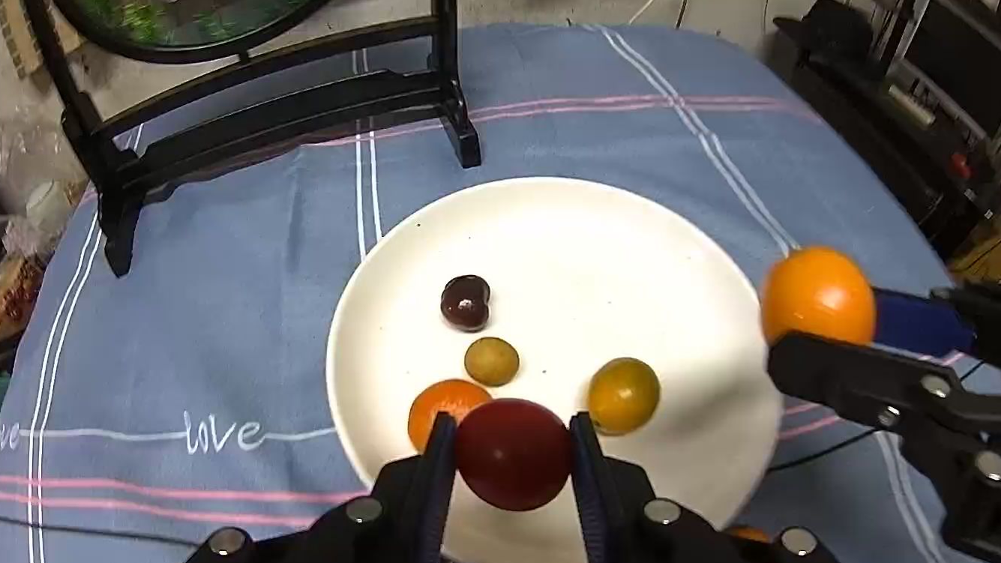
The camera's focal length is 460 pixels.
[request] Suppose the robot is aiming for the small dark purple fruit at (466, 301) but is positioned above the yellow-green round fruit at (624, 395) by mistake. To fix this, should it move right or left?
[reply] Left.
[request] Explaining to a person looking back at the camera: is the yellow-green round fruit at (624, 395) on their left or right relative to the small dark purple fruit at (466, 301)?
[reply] Left.
